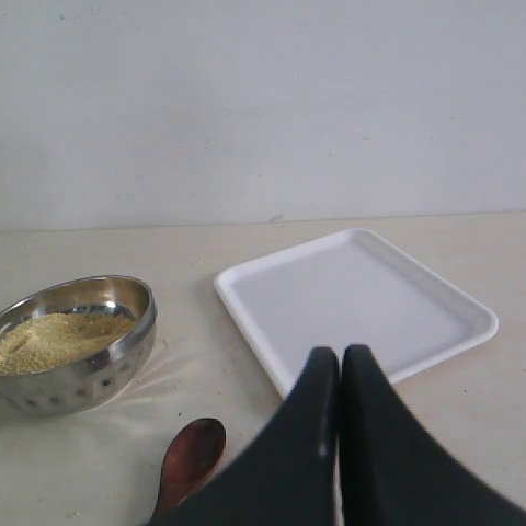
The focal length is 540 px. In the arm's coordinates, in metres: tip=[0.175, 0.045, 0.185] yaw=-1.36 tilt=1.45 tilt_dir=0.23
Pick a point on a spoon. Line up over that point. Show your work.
Spoon: pixel (195, 452)
Going straight down, the gripper lands: below the picture
Offset right in the picture ≈ -0.128 m
Offset up in the picture ≈ 0.176 m
Picture right, in the arm's axes = (cos(yaw), sin(yaw)) = (cos(-1.36), sin(-1.36)) = (0.209, -0.978)
Picture up, in the arm's axes = (-sin(yaw), cos(yaw)) = (0.978, 0.209)
Move = offset right × picture right + offset up × picture up = -0.128 × (0.209, -0.978) + 0.176 × (0.978, 0.209) = (0.145, 0.162) m
Goal = tip + move = (0.175, 0.045) + (0.145, 0.162) = (0.320, 0.207) m
Length of the move = √(0.145² + 0.162²) = 0.217 m
Lined up before the move (within 0.02 m)? 0.217 ≥ 0.02, so no
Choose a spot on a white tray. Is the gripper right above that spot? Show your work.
White tray: pixel (341, 289)
Going straight down, the gripper lands: below the picture
Offset right in the picture ≈ -0.026 m
Offset up in the picture ≈ 0.375 m
Picture right, in the arm's axes = (cos(yaw), sin(yaw)) = (cos(-1.36), sin(-1.36)) = (0.209, -0.978)
Picture up, in the arm's axes = (-sin(yaw), cos(yaw)) = (0.978, 0.209)
Move = offset right × picture right + offset up × picture up = -0.026 × (0.209, -0.978) + 0.375 × (0.978, 0.209) = (0.361, 0.104) m
Goal = tip + move = (0.175, 0.045) + (0.361, 0.104) = (0.536, 0.149) m
Length of the move = √(0.361² + 0.104²) = 0.376 m
Lined up (within 0.02 m)? 0.376 ≥ 0.02, so no
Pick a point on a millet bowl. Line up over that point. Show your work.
Millet bowl: pixel (83, 384)
Going straight down, the gripper lands: below the picture
Offset right in the picture ≈ -0.211 m
Offset up in the picture ≈ 0.216 m
Picture right, in the arm's axes = (cos(yaw), sin(yaw)) = (cos(-1.36), sin(-1.36)) = (0.209, -0.978)
Picture up, in the arm's axes = (-sin(yaw), cos(yaw)) = (0.978, 0.209)
Move = offset right × picture right + offset up × picture up = -0.211 × (0.209, -0.978) + 0.216 × (0.978, 0.209) = (0.167, 0.252) m
Goal = tip + move = (0.175, 0.045) + (0.167, 0.252) = (0.342, 0.297) m
Length of the move = √(0.167² + 0.252²) = 0.302 m
Lined up before the move (within 0.02 m)? 0.302 ≥ 0.02, so no
